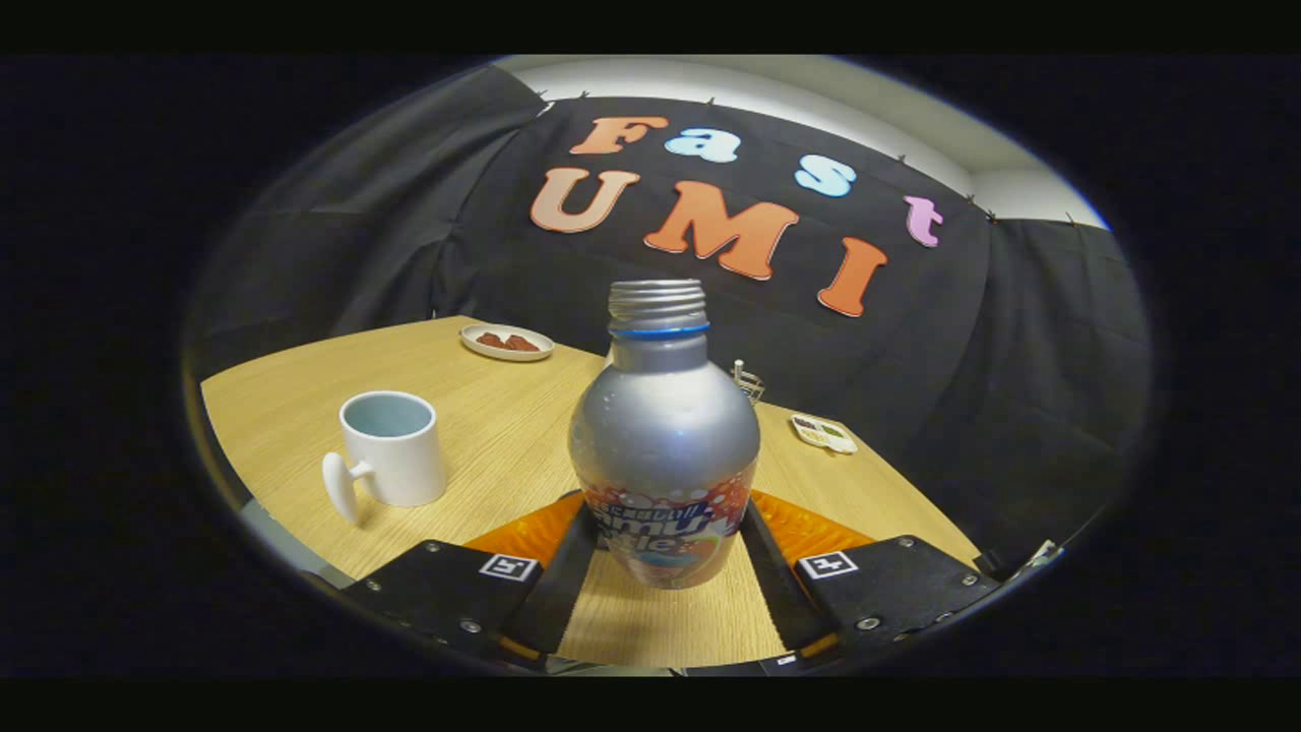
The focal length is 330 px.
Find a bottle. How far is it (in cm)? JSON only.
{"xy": [664, 447], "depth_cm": 8.9}
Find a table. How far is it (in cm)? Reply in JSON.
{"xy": [508, 418], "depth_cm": 40.9}
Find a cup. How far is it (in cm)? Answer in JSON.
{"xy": [390, 447], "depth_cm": 15.2}
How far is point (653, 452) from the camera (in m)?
0.089
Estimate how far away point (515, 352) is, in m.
0.625
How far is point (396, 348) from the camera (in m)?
0.478
